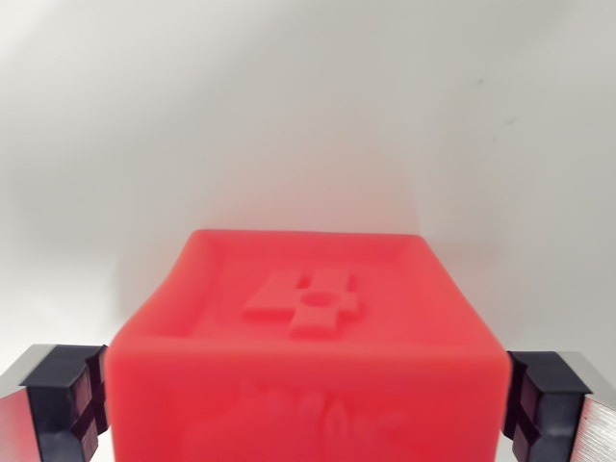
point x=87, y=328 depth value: 12 cm.
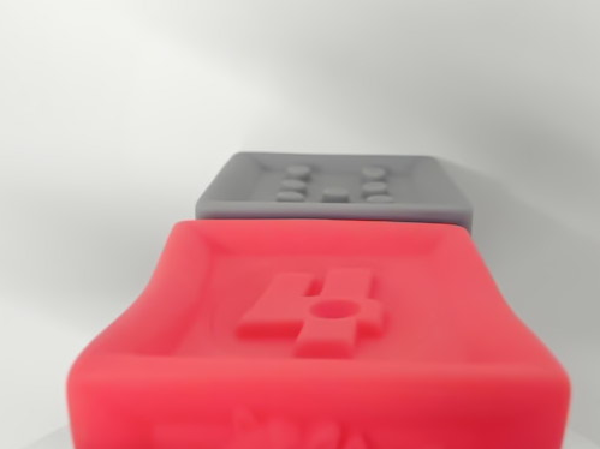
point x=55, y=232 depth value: 17 cm.
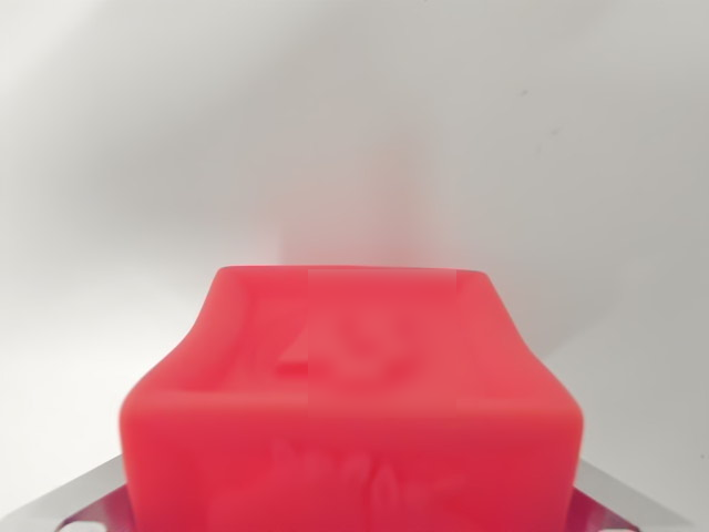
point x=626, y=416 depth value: 14 cm.
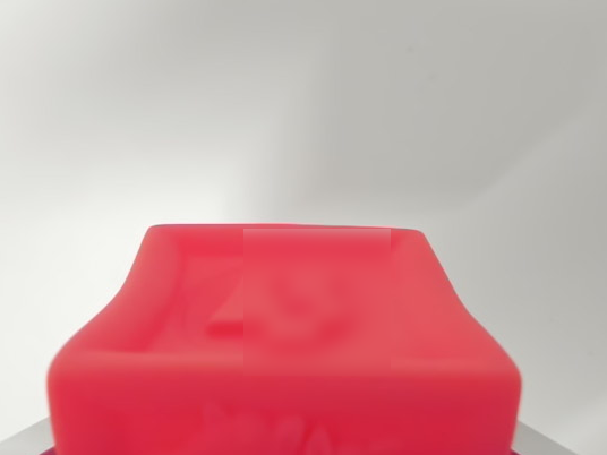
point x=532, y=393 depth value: 21 cm.
